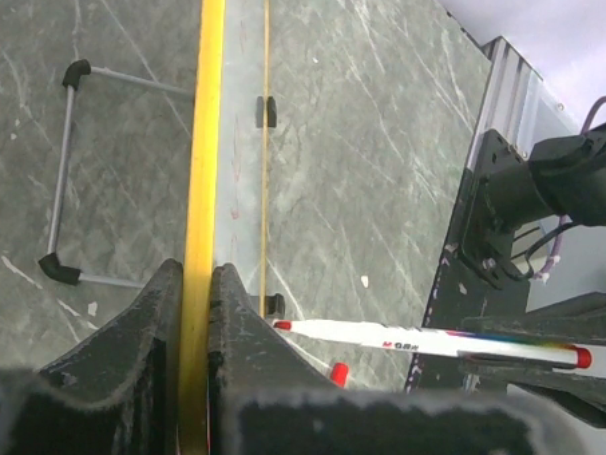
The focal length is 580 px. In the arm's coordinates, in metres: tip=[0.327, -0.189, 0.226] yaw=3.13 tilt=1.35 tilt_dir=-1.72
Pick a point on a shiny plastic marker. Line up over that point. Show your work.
Shiny plastic marker: at (428, 341)
Spot straight below the gripper: (12, 373)
Offset right in the picture ≈ 0.123 m
Offset up in the picture ≈ 0.000 m
Picture right, in the arm's axes = (cos(yaw), sin(yaw)) = (cos(3.13), sin(3.13)) = (-1.000, 0.012)
Picture up, in the arm's axes = (-sin(yaw), cos(yaw)) = (-0.012, -1.000)
Move = offset right × picture right + offset up × picture up = 0.123 × (-1.000, 0.012) + 0.000 × (-0.012, -1.000) = (-0.123, 0.001) m
New position = tip + move = (0.327, -0.189) + (-0.123, 0.001) = (0.204, -0.188) m
Distance to move = √((-0.123)² + 0.001²) = 0.123 m
Lined up already (within 0.02 m)? 0.123 ≥ 0.02, so no
